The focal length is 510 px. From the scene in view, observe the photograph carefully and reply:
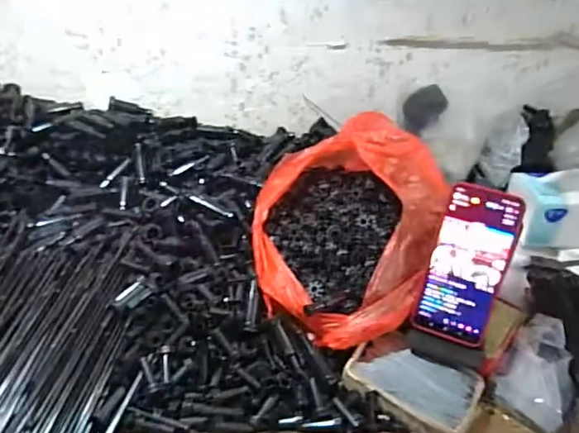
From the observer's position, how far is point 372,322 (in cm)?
53.5

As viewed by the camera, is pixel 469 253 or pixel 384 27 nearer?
pixel 469 253

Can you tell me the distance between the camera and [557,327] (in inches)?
22.79

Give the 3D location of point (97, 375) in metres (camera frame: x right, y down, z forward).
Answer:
(-0.191, 0.158, 0.504)

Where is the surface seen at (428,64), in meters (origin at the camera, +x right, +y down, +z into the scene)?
(0.219, -0.242, 0.804)

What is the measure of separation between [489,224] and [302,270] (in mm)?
211

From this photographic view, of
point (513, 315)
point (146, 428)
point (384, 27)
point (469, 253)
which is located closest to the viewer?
point (146, 428)

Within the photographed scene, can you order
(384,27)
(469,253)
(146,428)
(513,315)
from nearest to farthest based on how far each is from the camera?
(146,428) → (469,253) → (513,315) → (384,27)

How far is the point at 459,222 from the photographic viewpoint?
539mm

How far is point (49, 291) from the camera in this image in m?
0.557

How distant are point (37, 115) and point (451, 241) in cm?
63.6

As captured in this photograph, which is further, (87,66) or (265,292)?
(87,66)

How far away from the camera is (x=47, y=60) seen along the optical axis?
78.0cm

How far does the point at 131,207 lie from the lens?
76.0 cm

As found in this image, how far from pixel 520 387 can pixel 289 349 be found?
0.244m

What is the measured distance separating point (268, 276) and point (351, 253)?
103mm

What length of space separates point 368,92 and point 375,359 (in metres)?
0.458

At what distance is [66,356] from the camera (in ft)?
1.664

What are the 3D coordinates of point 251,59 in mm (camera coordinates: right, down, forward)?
(-61, -249, 801)

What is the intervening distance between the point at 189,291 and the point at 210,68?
397 mm

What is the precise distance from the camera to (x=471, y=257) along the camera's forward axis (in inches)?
21.12

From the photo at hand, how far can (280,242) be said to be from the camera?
61.8 centimetres

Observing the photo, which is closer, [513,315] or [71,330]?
[71,330]
